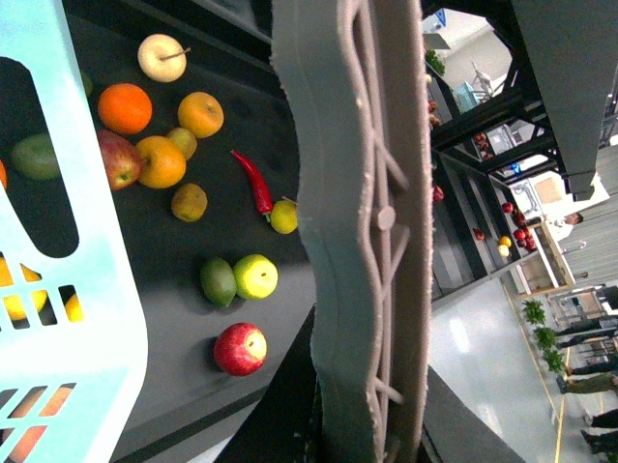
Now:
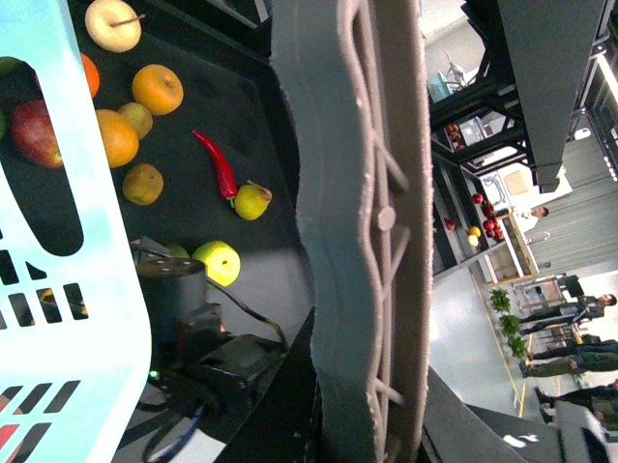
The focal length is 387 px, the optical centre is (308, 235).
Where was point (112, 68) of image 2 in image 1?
[162, 97]
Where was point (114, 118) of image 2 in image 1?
[164, 143]
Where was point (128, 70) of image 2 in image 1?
[176, 98]
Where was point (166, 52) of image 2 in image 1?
[209, 80]
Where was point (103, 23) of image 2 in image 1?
[153, 57]
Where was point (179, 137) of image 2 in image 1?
[220, 158]
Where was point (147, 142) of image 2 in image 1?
[193, 163]
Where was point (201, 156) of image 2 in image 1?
[240, 174]
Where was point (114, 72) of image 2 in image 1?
[164, 101]
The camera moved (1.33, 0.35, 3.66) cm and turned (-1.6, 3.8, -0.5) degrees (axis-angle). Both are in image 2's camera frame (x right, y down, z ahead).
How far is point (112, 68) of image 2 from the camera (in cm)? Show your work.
Same point in image 1: (162, 97)
Lens distortion: small
With the camera's turn undone = (162, 97) rotated by (1.6, -3.8, 0.5) degrees = (131, 79)
Parallax in x = 131 - 112 = 19 px
Pixels from centre = 131 - 308 = -177 px
Depth = (focal length × move right - pixels from centre × move ahead) / parallax = (387 × 1.33 - (-177) × 3.66) / 19 = (514.71 - (-647.82)) / 19 = 1162.53 / 19 = 61.2 cm
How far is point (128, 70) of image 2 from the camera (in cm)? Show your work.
Same point in image 1: (176, 98)
Lens distortion: small
With the camera's turn undone = (176, 98) rotated by (1.6, -3.8, 0.5) degrees = (146, 81)
Parallax in x = 146 - 128 = 18 px
Pixels from centre = 146 - 308 = -162 px
Depth = (focal length × move right - pixels from centre × move ahead) / parallax = (387 × 1.33 - (-162) × 3.66) / 18 = (514.71 - (-592.92)) / 18 = 1107.63 / 18 = 61.5 cm
